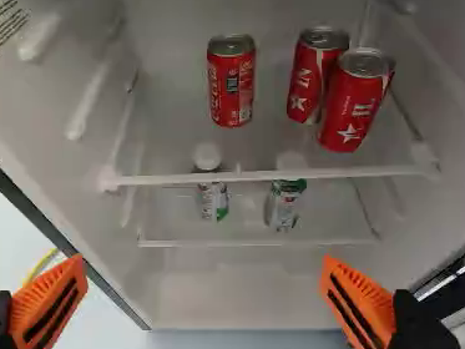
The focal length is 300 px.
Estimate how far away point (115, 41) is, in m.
0.42
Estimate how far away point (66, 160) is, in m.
0.29
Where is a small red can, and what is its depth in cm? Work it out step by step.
Position in the image: (359, 81)
Opposite edges: (328, 90), (376, 108)
Span in pixels = √((376 − 328)² + (108 − 90)²) = 51 px
Real span ≈ 5.1 cm
Distance = focal length × real span ÷ span in pixels = 300 × 5.1 ÷ 51 = 30.0 cm
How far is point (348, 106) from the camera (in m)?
0.31
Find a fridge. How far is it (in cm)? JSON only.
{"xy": [46, 26], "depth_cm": 25.5}
